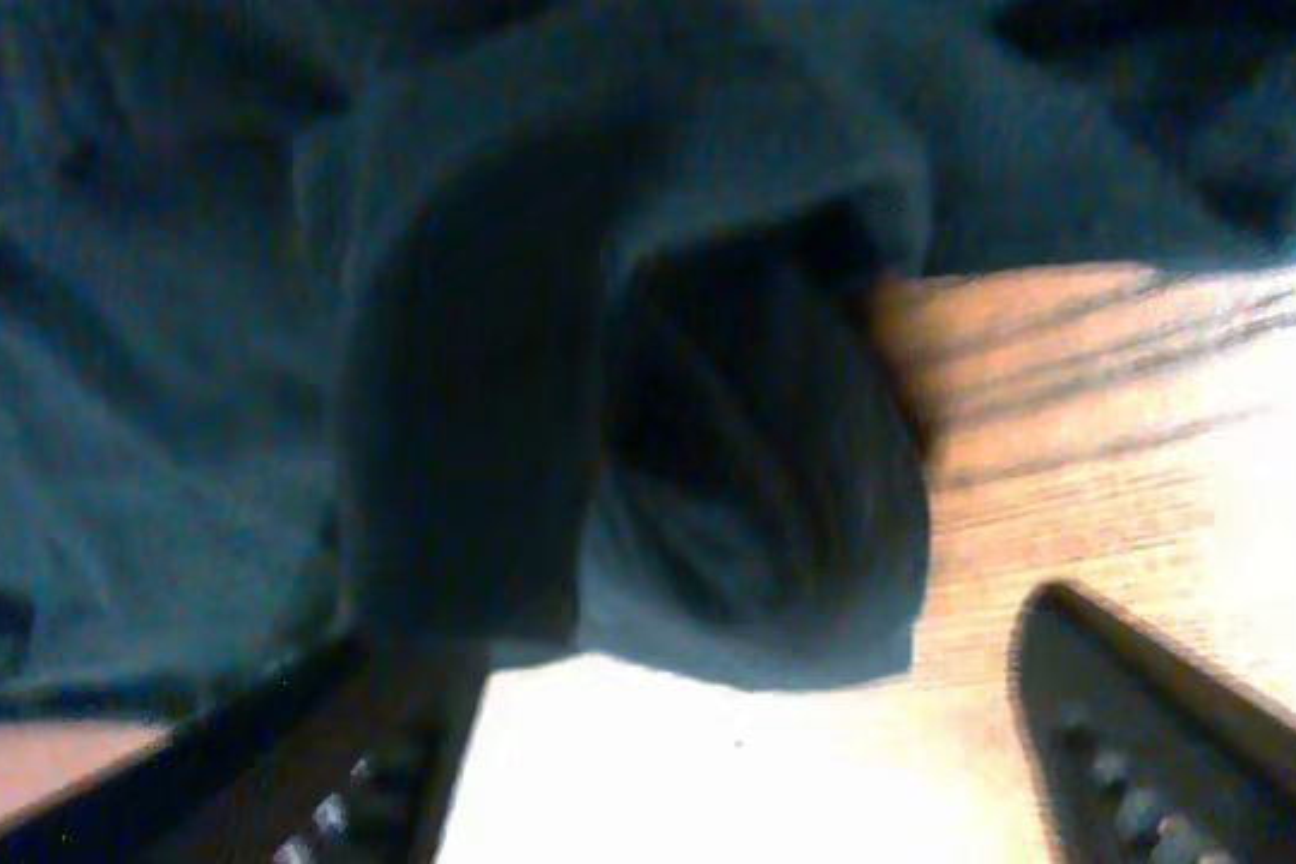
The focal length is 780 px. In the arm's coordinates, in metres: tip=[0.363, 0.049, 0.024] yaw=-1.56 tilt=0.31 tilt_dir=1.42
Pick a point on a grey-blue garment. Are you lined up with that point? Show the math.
Grey-blue garment: pixel (435, 255)
Going straight down, the gripper lands at: (790, 617)
Offset right in the image: about -0.048 m
Offset up in the image: about 0.051 m
Image right, in the arm's axes = (cos(yaw), sin(yaw)) = (cos(-1.56), sin(-1.56)) = (0.011, -1.000)
Image up, in the arm's axes = (-sin(yaw), cos(yaw)) = (1.000, 0.011)
Move = offset right * image right + offset up * image up = -0.048 * (0.011, -1.000) + 0.051 * (1.000, 0.011) = (0.050, 0.049) m
New position = tip + move = (0.363, 0.049) + (0.050, 0.049) = (0.413, 0.098) m
Length of the move = sqrt(0.050^2 + 0.049^2) = 0.070 m
Lined up (within 0.02 m)? 0.070 >= 0.02, so no
